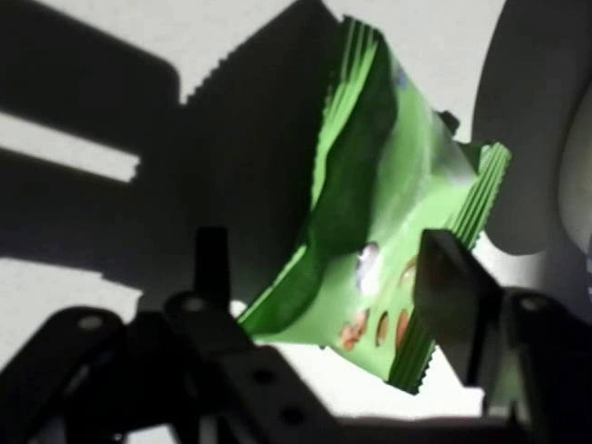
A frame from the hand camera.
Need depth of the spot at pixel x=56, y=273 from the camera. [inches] 5.6
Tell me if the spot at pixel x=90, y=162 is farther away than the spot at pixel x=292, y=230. No
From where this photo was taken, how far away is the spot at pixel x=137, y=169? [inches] 5.9
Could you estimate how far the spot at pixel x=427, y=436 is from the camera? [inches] 3.9
